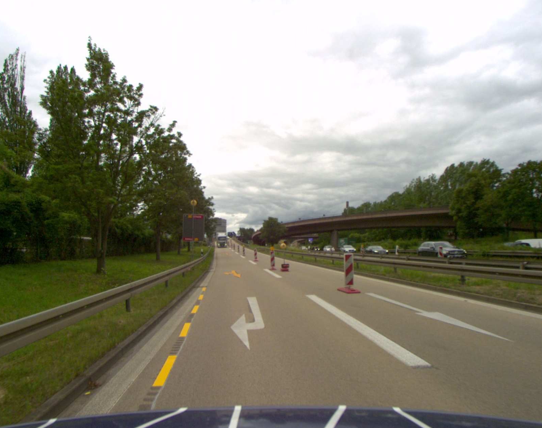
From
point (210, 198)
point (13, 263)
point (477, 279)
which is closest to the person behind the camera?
point (477, 279)

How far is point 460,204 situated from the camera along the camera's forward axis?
59695 mm

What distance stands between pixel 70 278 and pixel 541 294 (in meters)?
15.3

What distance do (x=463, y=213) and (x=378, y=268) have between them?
164 ft

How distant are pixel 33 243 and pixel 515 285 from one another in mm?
20243

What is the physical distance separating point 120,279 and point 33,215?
20.5 feet

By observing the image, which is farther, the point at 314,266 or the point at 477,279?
the point at 314,266

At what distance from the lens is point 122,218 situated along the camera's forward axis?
25253 millimetres

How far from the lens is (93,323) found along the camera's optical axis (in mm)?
4473

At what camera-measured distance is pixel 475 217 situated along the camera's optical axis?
59.2 meters

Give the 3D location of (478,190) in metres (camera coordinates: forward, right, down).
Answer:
(58.85, 35.48, -3.47)

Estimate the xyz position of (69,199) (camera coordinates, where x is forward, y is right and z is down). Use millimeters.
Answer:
(11182, -7752, -559)

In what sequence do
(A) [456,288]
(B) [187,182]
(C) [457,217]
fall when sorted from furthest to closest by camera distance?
(C) [457,217], (B) [187,182], (A) [456,288]

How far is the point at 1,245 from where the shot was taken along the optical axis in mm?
12335

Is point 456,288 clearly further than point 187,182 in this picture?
No

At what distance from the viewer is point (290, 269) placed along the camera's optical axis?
2147 centimetres

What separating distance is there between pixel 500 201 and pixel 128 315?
196 ft

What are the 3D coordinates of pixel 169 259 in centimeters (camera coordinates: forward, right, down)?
(2877, -1003, 443)

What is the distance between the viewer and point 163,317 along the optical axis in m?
6.78

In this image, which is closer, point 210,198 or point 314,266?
point 314,266

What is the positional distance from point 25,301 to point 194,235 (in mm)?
11183

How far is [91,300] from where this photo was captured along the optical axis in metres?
8.51

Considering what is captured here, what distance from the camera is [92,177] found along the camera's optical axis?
1159 cm
